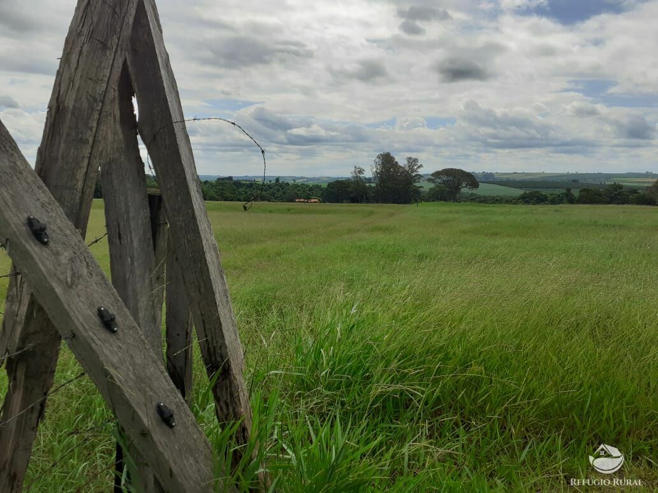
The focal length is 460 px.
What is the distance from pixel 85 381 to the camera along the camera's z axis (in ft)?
11.5

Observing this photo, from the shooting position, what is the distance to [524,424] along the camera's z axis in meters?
3.38

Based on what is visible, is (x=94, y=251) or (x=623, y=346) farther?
(x=94, y=251)

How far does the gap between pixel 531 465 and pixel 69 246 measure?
303 centimetres

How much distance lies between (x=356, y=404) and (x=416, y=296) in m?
2.42

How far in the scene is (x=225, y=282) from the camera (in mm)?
2160

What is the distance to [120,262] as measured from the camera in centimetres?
194

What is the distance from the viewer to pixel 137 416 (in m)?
1.67

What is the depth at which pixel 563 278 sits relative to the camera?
7270mm

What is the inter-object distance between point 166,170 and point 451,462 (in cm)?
242

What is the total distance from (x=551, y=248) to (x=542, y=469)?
12.8m

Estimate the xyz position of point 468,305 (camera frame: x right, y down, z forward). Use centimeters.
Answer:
(156, 66, 519)

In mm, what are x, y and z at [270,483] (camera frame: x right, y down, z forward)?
(-272, 1096, 2145)

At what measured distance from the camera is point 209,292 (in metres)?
1.95

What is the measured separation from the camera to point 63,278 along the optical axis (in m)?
1.50

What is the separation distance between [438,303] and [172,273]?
10.8 feet

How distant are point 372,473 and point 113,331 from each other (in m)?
1.49

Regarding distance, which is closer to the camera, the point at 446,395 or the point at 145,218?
the point at 145,218

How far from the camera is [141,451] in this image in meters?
1.73

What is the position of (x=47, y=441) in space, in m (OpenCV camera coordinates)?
(-1.74, 1.21, 2.88)

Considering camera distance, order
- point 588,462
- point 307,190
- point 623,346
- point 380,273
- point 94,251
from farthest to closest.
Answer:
point 307,190, point 94,251, point 380,273, point 623,346, point 588,462

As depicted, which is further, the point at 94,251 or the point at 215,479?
the point at 94,251

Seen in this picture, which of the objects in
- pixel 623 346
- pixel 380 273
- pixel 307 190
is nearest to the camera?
pixel 623 346
